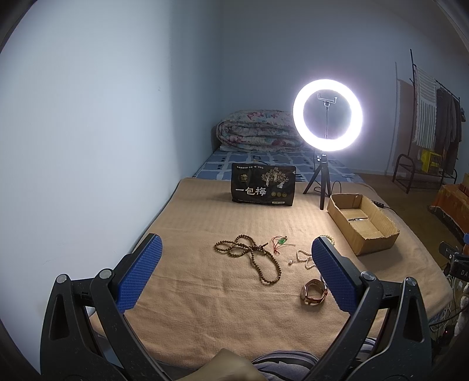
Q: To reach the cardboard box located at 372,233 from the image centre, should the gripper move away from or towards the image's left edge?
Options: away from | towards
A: away from
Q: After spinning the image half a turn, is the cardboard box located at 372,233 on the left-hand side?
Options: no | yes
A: yes
